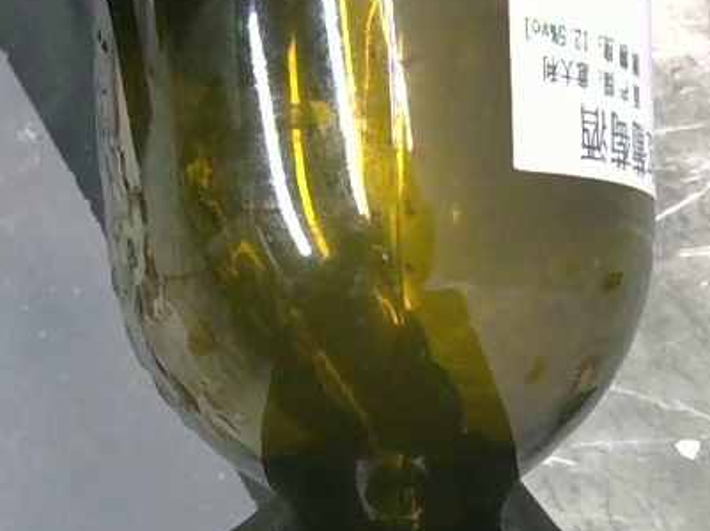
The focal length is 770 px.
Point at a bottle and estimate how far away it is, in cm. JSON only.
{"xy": [379, 207], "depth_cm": 9.2}
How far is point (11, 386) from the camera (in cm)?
39.0
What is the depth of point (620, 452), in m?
0.331
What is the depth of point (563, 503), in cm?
34.1
